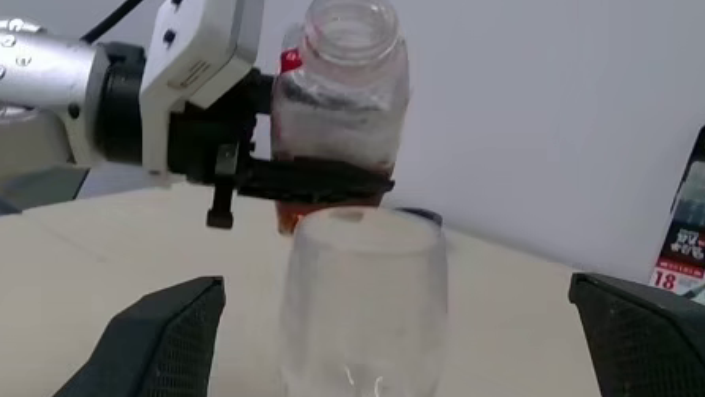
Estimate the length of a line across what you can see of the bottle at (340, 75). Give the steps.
True size ≈ 5.1 cm
Edges: (283, 66), (408, 86)
Size in pixels = √((408 - 283)² + (86 - 66)²) = 127 px
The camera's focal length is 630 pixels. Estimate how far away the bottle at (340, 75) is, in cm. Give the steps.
Depth = focal length × true size / size in pixels = 630 × 5.1 / 127 = 25.3 cm
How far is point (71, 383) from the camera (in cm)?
6.8
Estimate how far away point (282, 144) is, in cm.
27.5
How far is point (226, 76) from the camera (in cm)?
23.2
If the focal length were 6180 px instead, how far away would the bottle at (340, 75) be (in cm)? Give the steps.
Depth = focal length × true size / size in pixels = 6180 × 5.1 / 127 = 248.2 cm
